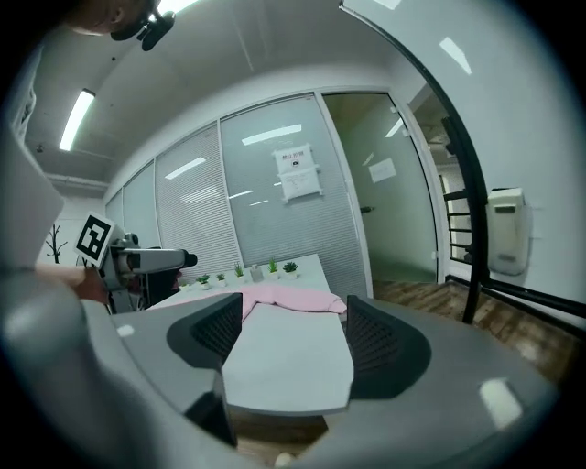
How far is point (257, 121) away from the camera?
1184mm

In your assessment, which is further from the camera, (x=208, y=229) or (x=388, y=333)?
(x=208, y=229)

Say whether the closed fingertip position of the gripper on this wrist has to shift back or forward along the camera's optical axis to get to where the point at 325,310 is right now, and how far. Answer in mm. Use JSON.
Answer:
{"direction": "forward", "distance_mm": 257}

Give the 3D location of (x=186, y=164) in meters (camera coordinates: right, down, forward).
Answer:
(-1.226, -0.743, 1.260)

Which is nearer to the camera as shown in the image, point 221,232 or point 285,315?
point 285,315

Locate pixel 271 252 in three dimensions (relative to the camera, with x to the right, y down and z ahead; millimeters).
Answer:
(-199, 206, 1220)

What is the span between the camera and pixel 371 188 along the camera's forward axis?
1.551 m

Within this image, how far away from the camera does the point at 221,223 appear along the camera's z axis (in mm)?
1240

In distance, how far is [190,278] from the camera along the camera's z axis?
129.8 centimetres

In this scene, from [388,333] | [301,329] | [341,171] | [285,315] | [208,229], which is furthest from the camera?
[208,229]

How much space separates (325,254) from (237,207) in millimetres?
909

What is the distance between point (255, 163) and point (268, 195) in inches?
13.61

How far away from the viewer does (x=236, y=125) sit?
3.937ft

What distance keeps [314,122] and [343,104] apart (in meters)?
0.569

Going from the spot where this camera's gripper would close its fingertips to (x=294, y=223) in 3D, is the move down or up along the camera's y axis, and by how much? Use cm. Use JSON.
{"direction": "up", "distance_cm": 10.1}

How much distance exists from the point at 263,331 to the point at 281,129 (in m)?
1.508

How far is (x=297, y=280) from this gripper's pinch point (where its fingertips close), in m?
0.580

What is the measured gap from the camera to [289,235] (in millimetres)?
1204

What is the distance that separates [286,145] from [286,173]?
0.961 feet

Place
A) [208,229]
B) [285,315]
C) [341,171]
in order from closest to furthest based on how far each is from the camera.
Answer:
[285,315]
[341,171]
[208,229]

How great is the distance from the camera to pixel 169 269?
0.474 feet

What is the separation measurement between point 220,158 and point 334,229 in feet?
4.308

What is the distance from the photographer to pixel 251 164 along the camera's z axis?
1.204 metres

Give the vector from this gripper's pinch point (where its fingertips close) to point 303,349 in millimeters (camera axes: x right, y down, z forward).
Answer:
(28, 208, 138)

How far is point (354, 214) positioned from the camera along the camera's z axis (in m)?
1.140

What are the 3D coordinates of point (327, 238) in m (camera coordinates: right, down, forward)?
(0.293, 0.080, 1.181)

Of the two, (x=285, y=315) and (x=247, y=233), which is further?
(x=247, y=233)
